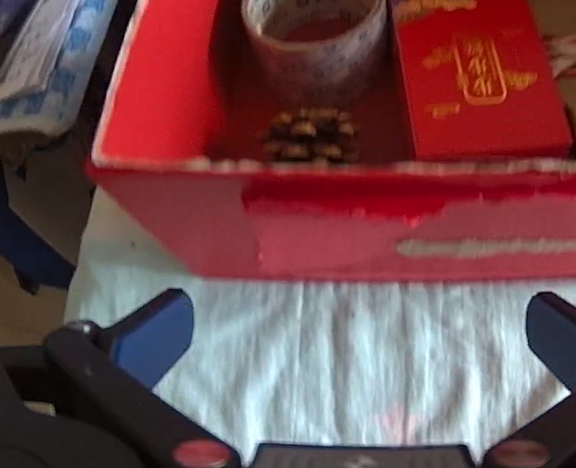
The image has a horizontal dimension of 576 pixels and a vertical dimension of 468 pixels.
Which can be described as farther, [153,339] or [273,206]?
[273,206]

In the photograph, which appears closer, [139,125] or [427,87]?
[139,125]

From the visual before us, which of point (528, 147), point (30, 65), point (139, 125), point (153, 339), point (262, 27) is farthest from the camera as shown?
point (30, 65)

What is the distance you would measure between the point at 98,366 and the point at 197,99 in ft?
0.695

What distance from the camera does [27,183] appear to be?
2.729ft

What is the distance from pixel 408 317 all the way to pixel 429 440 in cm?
6.4

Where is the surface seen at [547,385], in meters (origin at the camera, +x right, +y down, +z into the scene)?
(0.125, 0.078, 0.239)

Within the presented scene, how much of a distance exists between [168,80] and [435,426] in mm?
205

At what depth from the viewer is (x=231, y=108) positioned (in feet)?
1.072

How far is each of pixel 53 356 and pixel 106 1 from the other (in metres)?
0.428

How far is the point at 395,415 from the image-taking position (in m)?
0.251

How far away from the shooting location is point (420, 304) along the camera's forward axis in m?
0.268

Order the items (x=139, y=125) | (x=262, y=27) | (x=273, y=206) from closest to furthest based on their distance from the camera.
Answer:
(x=273, y=206), (x=139, y=125), (x=262, y=27)

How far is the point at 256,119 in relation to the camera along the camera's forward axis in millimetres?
320

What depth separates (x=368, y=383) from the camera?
259 millimetres

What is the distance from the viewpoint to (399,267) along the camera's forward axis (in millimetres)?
246

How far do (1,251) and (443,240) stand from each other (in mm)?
953

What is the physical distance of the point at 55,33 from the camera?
39.9 centimetres

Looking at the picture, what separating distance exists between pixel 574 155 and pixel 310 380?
175 mm

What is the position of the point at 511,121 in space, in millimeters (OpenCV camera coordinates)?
(107, -53, 241)

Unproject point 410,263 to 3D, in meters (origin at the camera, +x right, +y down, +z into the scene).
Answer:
(0.054, 0.014, 0.238)

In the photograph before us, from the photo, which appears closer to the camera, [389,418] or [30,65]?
[389,418]

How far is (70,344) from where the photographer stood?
0.091 m
